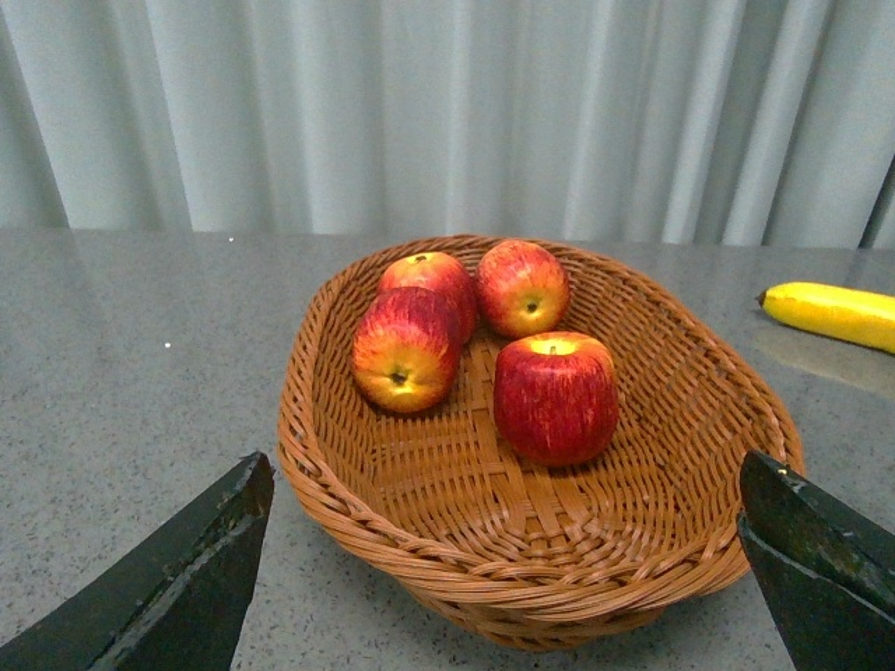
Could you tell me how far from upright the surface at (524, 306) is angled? About 7 degrees.
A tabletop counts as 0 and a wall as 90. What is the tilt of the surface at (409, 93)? About 90 degrees.
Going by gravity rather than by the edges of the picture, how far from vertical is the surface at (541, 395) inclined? About 25 degrees.
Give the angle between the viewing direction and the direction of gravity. About 61 degrees.
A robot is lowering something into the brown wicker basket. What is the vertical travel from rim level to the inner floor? About 58 mm.
